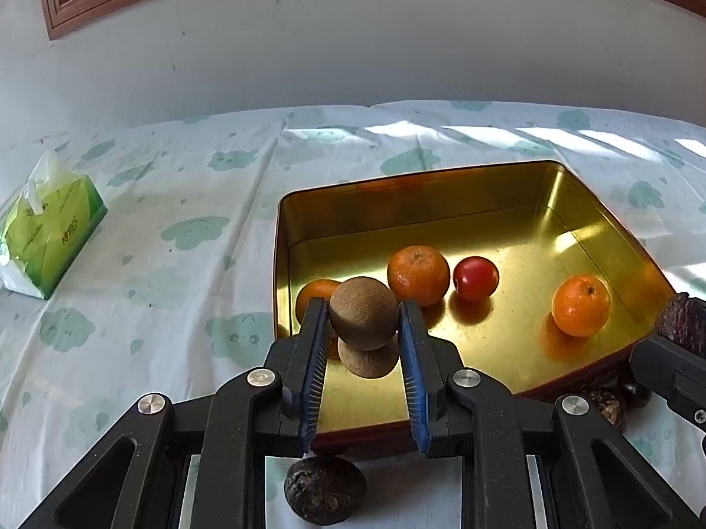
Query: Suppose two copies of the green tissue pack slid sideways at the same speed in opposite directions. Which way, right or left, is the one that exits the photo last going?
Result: right
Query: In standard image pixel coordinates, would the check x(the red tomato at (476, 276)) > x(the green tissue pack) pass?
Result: yes
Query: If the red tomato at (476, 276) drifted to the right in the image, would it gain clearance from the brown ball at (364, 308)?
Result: yes
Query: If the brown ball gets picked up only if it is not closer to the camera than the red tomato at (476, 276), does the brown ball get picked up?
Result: no
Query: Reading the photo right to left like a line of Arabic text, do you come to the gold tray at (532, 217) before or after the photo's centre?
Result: before
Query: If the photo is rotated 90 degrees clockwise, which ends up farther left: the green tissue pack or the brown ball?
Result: the brown ball
